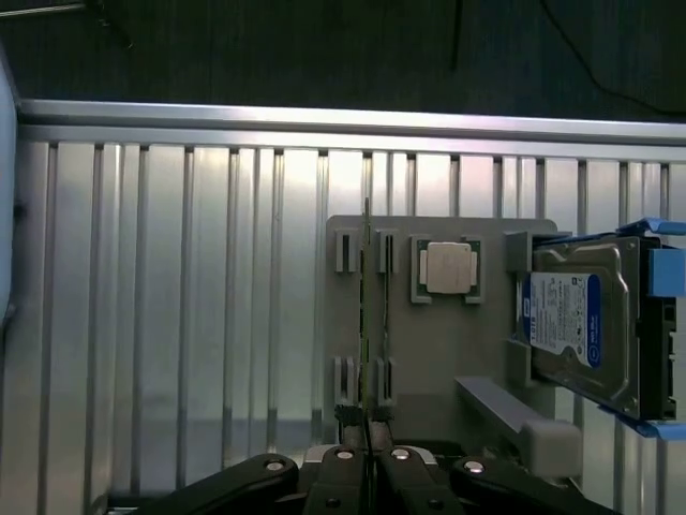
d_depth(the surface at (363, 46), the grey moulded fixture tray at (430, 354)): 880 millimetres
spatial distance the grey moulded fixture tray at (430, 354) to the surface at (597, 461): 189 millimetres
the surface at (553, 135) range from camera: 390 millimetres
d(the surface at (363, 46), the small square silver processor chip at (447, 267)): 1101 millimetres
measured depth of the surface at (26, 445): 363 millimetres
